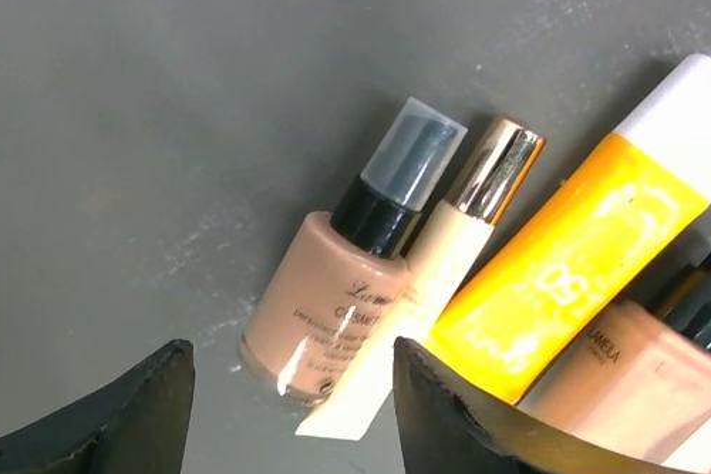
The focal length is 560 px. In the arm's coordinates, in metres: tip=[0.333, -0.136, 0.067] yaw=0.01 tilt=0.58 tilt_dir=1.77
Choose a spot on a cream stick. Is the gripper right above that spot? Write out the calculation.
Cream stick: pixel (452, 241)
Spot straight below the gripper: (301, 321)
Error right in the picture ~ 0.045 m
Error up in the picture ~ 0.024 m
Picture right, in the arm's axes = (cos(yaw), sin(yaw)) = (cos(0.01), sin(0.01)) = (1.000, 0.010)
Picture up, in the arm's axes = (-sin(yaw), cos(yaw)) = (-0.010, 1.000)
Move = error right * picture right + error up * picture up = 0.045 * (1.000, 0.010) + 0.024 * (-0.010, 1.000) = (0.045, 0.024) m
Target = tip + move = (0.333, -0.136) + (0.045, 0.024) = (0.378, -0.112) m
Length of the move = sqrt(0.045**2 + 0.024**2) = 0.051 m
Lined up (within 0.02 m)? 0.051 >= 0.02, so no
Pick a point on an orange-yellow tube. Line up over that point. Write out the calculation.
Orange-yellow tube: pixel (569, 281)
Spot straight below the gripper: (301, 321)
Error right in the picture ~ 0.081 m
Error up in the picture ~ 0.012 m
Picture right, in the arm's axes = (cos(yaw), sin(yaw)) = (cos(0.01), sin(0.01)) = (1.000, 0.010)
Picture up, in the arm's axes = (-sin(yaw), cos(yaw)) = (-0.010, 1.000)
Move = error right * picture right + error up * picture up = 0.081 * (1.000, 0.010) + 0.012 * (-0.010, 1.000) = (0.081, 0.013) m
Target = tip + move = (0.333, -0.136) + (0.081, 0.013) = (0.414, -0.123) m
Length of the move = sqrt(0.081**2 + 0.013**2) = 0.082 m
Lined up before moving (within 0.02 m)? 0.082 >= 0.02, so no
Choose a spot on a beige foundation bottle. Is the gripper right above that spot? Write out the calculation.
Beige foundation bottle: pixel (340, 306)
Spot straight below the gripper: (301, 321)
Error right in the picture ~ 0.012 m
Error up in the picture ~ 0.006 m
Picture right, in the arm's axes = (cos(yaw), sin(yaw)) = (cos(0.01), sin(0.01)) = (1.000, 0.010)
Picture up, in the arm's axes = (-sin(yaw), cos(yaw)) = (-0.010, 1.000)
Move = error right * picture right + error up * picture up = 0.012 * (1.000, 0.010) + 0.006 * (-0.010, 1.000) = (0.012, 0.006) m
Target = tip + move = (0.333, -0.136) + (0.012, 0.006) = (0.345, -0.130) m
Length of the move = sqrt(0.012**2 + 0.006**2) = 0.013 m
Lined up (within 0.02 m)? 0.013 < 0.02, so yes
